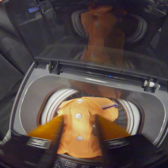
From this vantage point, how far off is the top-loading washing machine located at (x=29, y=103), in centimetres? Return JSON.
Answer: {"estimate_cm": 22}
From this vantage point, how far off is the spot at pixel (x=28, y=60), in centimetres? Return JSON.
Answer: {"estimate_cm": 82}
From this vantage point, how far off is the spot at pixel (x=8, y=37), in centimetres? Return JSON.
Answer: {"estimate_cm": 47}
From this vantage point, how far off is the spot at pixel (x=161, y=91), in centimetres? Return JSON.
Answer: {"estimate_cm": 16}
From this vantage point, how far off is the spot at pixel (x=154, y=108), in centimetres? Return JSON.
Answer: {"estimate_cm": 17}
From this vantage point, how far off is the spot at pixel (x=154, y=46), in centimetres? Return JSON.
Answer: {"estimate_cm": 11}
